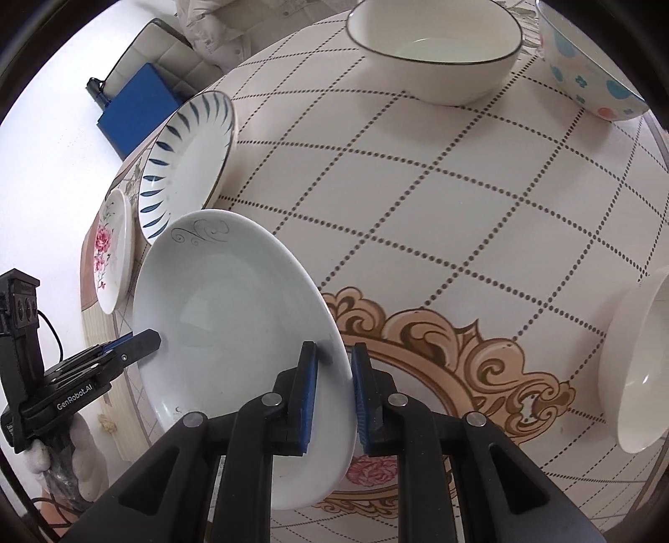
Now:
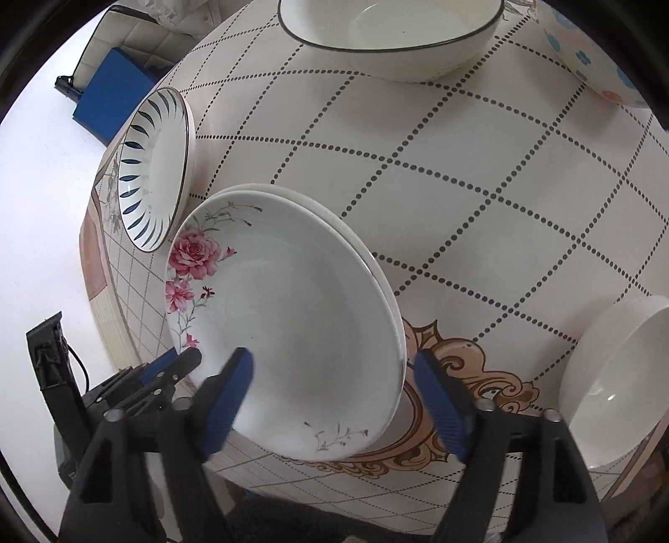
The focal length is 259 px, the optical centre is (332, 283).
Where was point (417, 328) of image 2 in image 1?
[458, 329]
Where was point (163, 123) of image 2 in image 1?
[200, 127]
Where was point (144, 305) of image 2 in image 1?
hidden
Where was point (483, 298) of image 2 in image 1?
[520, 293]
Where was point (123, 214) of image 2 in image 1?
[141, 213]
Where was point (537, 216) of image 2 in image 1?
[559, 216]
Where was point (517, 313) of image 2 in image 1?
[551, 308]
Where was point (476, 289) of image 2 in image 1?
[513, 285]
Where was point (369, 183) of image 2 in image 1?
[412, 186]
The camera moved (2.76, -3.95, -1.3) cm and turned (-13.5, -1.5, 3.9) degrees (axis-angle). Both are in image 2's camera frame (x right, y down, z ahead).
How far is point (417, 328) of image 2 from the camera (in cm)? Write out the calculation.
Same point in image 1: (458, 329)
Lens distortion: too large to triangulate
Depth by eye ~ 15.6 cm
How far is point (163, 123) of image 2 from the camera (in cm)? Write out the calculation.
Same point in image 1: (200, 127)
Lens distortion: too large to triangulate
Depth by eye ~ 20.1 cm
